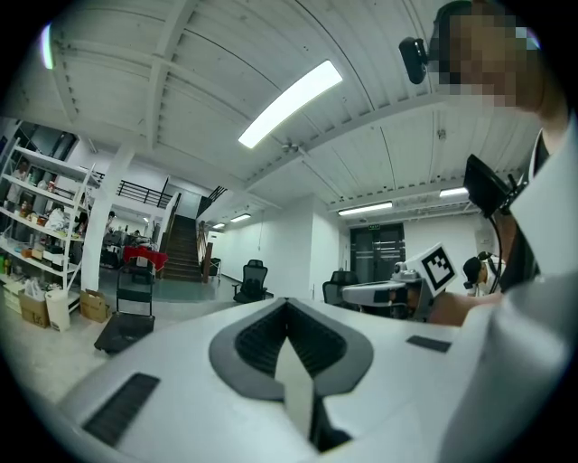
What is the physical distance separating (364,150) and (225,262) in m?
6.080

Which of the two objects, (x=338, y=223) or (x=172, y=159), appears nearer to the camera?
(x=172, y=159)

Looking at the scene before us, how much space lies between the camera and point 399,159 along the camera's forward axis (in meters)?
1.676

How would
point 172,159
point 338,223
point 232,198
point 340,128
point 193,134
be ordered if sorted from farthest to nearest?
point 338,223
point 232,198
point 172,159
point 193,134
point 340,128

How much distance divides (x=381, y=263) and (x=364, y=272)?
2.147 ft

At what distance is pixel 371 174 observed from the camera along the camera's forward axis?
2178mm

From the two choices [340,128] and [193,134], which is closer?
[340,128]

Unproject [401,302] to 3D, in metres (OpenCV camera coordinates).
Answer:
(0.188, 0.116, 0.168)

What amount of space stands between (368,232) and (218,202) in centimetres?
534.3

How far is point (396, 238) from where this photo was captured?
12.273 feet

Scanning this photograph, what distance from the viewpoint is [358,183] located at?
2.518 m

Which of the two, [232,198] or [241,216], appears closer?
[232,198]

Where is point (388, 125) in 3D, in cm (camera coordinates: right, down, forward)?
(126.9, -131.8, 119.4)

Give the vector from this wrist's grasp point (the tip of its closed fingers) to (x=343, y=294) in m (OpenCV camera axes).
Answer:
(0.087, 0.051, 0.095)

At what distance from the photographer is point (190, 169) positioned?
208.5cm

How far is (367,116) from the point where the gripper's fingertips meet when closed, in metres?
1.918

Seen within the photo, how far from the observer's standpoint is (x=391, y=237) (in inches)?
151.80

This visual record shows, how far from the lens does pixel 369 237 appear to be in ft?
14.324

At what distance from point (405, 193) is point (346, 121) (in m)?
2.139

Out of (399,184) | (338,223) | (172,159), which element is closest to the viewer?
(172,159)

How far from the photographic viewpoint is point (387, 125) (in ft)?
3.931

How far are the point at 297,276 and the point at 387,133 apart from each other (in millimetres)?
2983

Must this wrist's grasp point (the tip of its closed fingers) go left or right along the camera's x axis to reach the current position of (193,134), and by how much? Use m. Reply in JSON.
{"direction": "left", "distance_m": 1.415}

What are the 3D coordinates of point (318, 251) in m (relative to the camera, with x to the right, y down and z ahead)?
(0.724, 0.465, 3.027)

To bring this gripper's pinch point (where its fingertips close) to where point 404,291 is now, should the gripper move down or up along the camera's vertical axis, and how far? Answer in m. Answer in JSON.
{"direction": "down", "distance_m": 0.044}

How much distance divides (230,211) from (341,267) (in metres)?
4.393

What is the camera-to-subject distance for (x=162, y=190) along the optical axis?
5972mm
